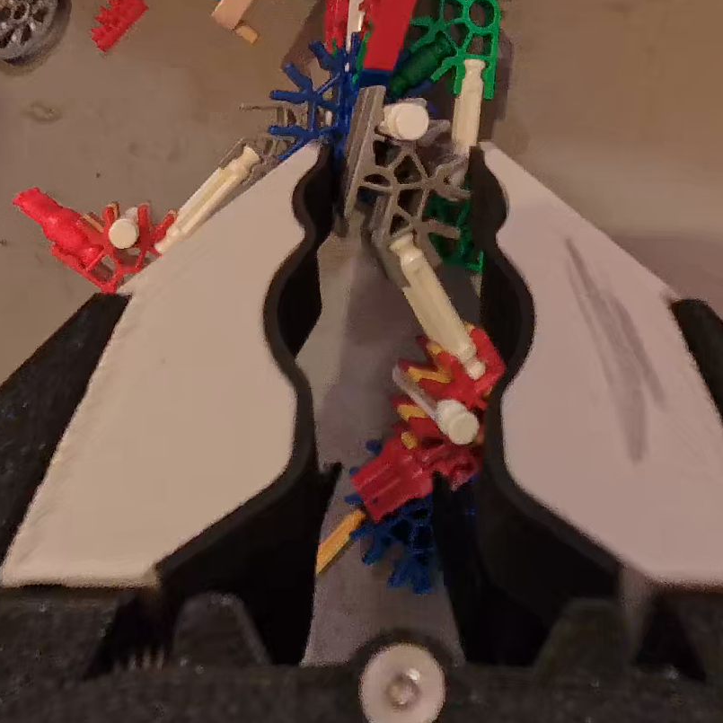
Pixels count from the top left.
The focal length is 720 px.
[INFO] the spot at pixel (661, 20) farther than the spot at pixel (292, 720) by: 104 mm
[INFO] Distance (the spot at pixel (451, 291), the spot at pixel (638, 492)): 107 mm
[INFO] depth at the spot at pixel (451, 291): 174 mm
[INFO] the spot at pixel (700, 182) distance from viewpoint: 155 mm
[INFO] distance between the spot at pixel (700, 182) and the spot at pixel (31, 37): 239 mm
